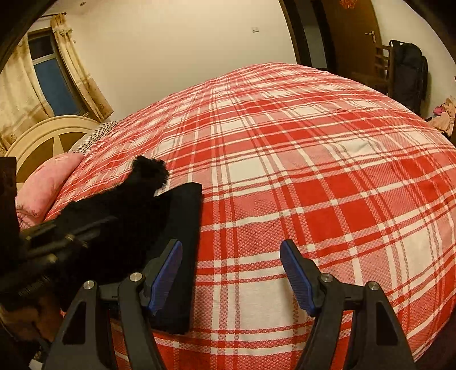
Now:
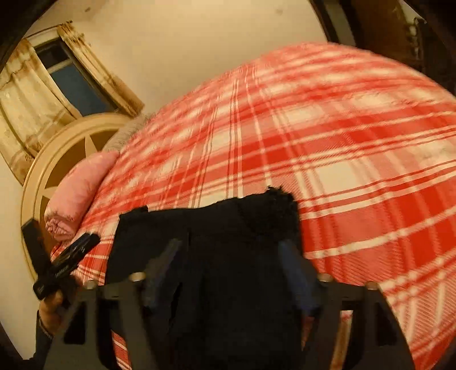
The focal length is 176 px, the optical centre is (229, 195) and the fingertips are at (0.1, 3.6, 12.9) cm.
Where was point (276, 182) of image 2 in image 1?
[195, 175]
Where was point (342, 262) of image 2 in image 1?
[234, 233]
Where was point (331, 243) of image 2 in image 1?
[227, 218]
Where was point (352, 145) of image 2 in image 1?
[268, 145]
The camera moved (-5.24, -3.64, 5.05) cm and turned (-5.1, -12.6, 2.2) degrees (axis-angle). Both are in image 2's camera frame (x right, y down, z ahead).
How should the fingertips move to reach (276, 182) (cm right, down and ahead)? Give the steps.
In image 1: (195, 175)
Lens distortion: small
With the camera's turn undone = (195, 175) rotated by (5.1, 12.6, -2.2) degrees = (233, 160)
Disparity in x = 233 - 276 = -43 px
Pixels from centre = 233 - 229 = 4 px
Depth = (focal length · move right - pixels from centre · move ahead) / disparity = (176 · (-5.24) - 4 · 5.05) / (-43) = (-922.24 - 20.2) / (-43) = -942.44 / (-43) = 21.9 cm
Right of the camera = (x - centre x) · depth / focal length = (276 - 229) · 21.9 / 176 = 5.8 cm
Down from the camera = (y - centre y) · depth / focal length = (182 - 195) · 21.9 / 176 = -1.6 cm
Offset = (right, down, depth) - fingertips = (5.8, -1.6, 21.9) - (0.1, 3.6, 12.9) = (5.7, -5.2, 9.0) cm
Between the fingers? no
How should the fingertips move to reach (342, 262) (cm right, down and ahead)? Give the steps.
In image 1: (234, 233)
Lens distortion: too large to triangulate
Depth by eye ≈ 12.1 cm
Right of the camera ≈ 9.7 cm
Down from the camera ≈ 5.7 cm
Offset = (right, down, depth) - fingertips = (9.7, 5.7, 12.1) - (0.1, 3.6, 12.9) = (9.6, 2.1, -0.8) cm
Between the fingers? no
